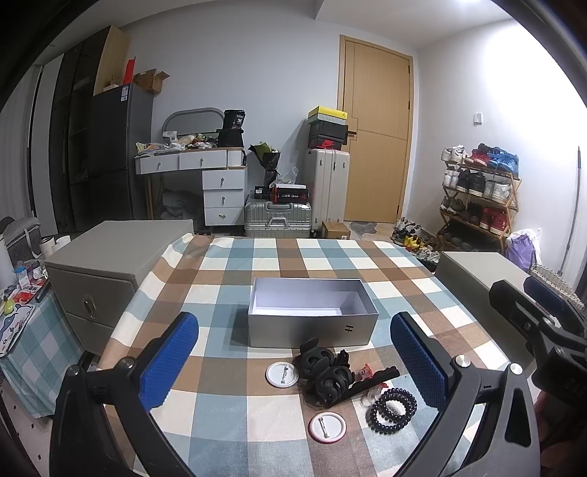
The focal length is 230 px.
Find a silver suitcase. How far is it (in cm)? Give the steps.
Pixel: (268, 219)
Opposite edges: (244, 216), (311, 219)
Apparent span = sqrt((311 - 244)^2 + (219 - 216)^2) = 67 px
Physical span ≈ 47.4 cm
Distance = focal length * physical span / apparent span = 230 * 47.4 / 67 = 162.7 cm
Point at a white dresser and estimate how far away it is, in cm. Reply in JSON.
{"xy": [223, 173], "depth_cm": 162.5}
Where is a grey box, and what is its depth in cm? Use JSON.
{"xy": [282, 320], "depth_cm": 28.7}
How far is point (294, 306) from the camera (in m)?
0.39
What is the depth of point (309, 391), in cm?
24.3
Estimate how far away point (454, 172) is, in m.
1.32
